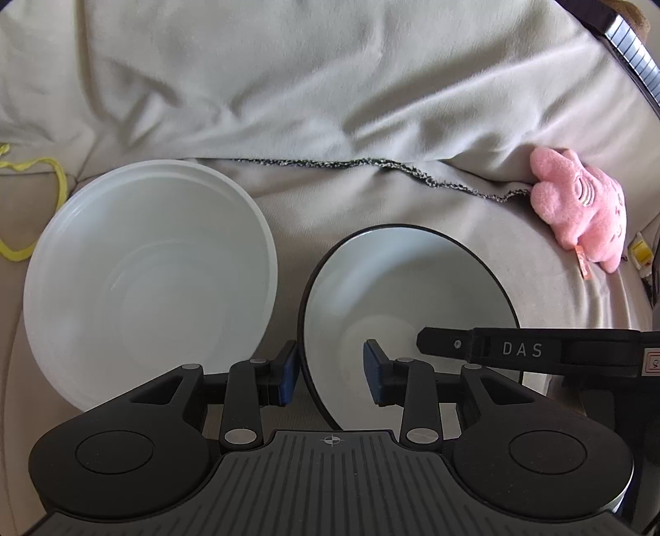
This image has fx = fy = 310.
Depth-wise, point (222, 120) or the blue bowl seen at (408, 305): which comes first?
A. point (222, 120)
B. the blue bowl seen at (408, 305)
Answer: B. the blue bowl seen at (408, 305)
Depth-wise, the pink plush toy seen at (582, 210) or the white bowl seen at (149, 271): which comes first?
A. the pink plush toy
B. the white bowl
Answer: B. the white bowl
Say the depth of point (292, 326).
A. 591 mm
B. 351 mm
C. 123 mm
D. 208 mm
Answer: D. 208 mm
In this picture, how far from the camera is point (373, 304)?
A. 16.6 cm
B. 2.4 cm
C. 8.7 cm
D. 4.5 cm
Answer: A. 16.6 cm
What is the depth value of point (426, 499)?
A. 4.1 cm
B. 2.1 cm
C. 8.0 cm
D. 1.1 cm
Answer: A. 4.1 cm
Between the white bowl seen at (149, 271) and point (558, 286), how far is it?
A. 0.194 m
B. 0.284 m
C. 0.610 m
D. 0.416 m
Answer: D. 0.416 m
